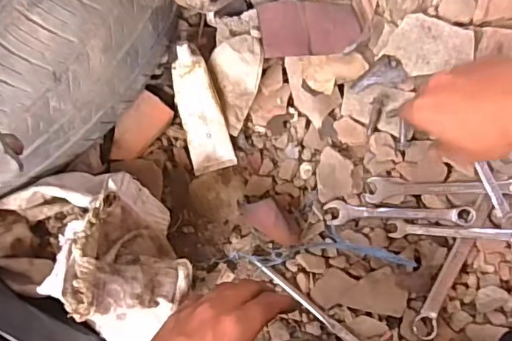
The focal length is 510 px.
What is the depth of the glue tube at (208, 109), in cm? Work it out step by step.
Edge pixels: (179, 42), (216, 170)
Real size ≈ 13.6 cm
Apparent size = √((216 − 179)² + (170 − 42)²) = 133 px
Distance from the camera = focal length × real size / apparent size = 510 × 13.6 / 133 = 52.2 cm
